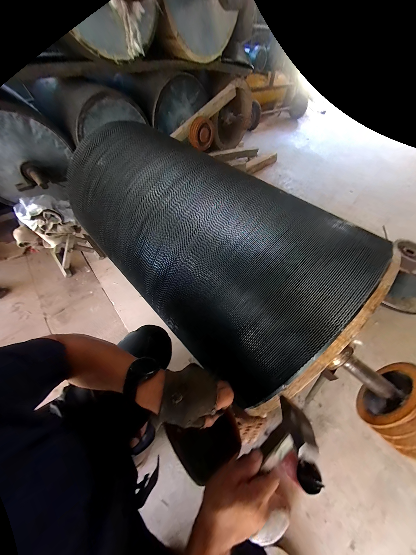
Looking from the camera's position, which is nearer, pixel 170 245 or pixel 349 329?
pixel 349 329

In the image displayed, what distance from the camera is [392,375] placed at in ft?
1.620

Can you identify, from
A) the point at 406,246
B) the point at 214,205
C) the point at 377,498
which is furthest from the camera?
the point at 406,246

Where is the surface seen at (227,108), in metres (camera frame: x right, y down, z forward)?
(0.200, -1.766, 1.830)

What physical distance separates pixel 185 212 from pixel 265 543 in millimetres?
1014

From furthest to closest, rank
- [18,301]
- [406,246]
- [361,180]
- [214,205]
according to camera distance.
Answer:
[361,180]
[406,246]
[18,301]
[214,205]

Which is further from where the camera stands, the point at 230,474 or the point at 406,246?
the point at 406,246

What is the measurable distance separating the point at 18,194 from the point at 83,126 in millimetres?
621

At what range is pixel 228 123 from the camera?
5.986 feet

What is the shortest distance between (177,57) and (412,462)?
257.9 centimetres

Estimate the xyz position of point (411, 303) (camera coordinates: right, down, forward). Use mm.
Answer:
(1191, 150, 1023)

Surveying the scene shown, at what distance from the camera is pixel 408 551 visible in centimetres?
54.8

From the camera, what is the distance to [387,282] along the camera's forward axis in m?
0.300

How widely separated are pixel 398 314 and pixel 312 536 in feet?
3.625

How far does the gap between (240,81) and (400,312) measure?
7.695 feet

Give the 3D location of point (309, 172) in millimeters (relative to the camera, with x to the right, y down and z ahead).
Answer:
(1217, -1253, 2091)

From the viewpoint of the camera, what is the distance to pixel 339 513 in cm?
59.3

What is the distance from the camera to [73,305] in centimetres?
96.9

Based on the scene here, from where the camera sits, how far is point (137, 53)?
1057 mm

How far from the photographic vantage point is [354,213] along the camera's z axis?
1592 mm

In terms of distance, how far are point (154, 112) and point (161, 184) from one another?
4.751ft

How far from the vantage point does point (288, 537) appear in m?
0.589
